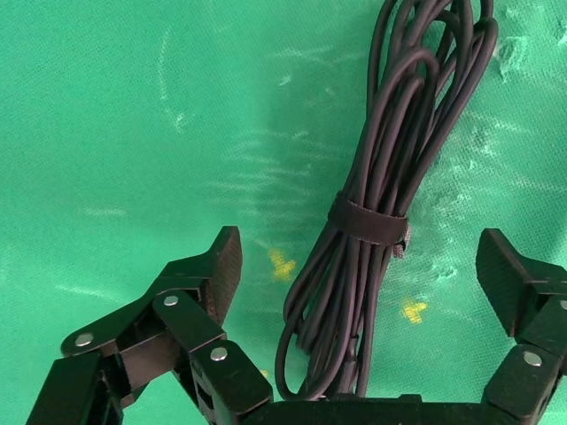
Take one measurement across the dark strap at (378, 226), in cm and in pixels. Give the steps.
Physical size: about 2.9 cm
Edges: (331, 208), (404, 236)
Size in the image = sqrt((404 - 331)^2 + (236 - 208)^2) = 78 px
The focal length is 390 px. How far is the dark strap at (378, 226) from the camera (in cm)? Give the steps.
Depth = focal length * physical size / size in the image = 390 * 2.9 / 78 = 14.5 cm
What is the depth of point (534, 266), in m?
0.13
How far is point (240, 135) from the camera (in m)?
0.16
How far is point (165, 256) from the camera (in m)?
0.18
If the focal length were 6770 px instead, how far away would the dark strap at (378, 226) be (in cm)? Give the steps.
Depth = focal length * physical size / size in the image = 6770 * 2.9 / 78 = 251.7 cm
